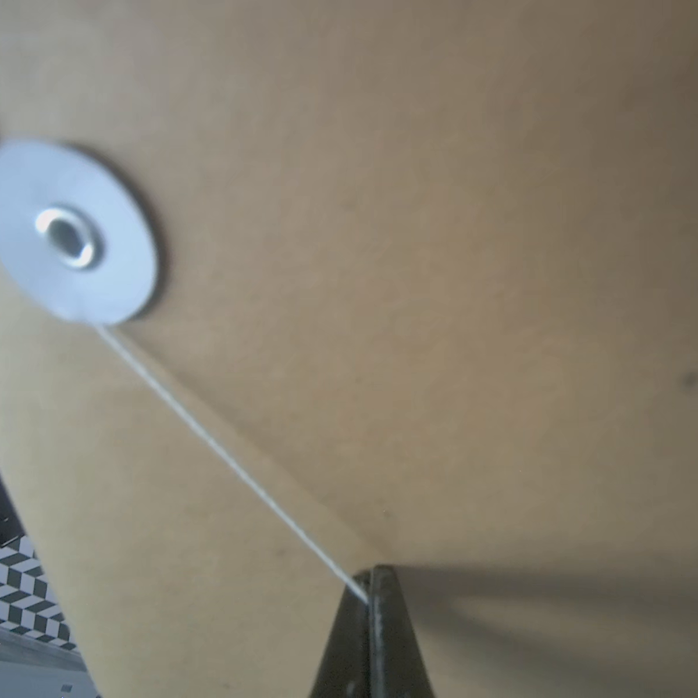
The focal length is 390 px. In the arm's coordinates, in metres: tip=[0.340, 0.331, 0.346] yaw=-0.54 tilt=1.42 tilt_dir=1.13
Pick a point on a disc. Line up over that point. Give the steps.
Disc: pixel (68, 233)
Going straight down, the gripper lands at: (362, 588)
Offset right in the image ≈ -0.001 m
Offset up in the image ≈ 0.018 m
Image right, in the arm's axes = (cos(yaw), sin(yaw)) = (cos(-0.54), sin(-0.54)) = (0.858, -0.514)
Image up, in the arm's axes = (-sin(yaw), cos(yaw)) = (0.514, 0.858)
Move = offset right * image right + offset up * image up = -0.001 * (0.858, -0.514) + 0.018 * (0.514, 0.858) = (0.008, 0.016) m
Target = tip + move = (0.340, 0.331) + (0.008, 0.016) = (0.348, 0.347) m
Length of the move = sqrt(0.008^2 + 0.016^2) = 0.018 m
Lined up before moving (within 0.02 m)? 0.018 < 0.02, so yes
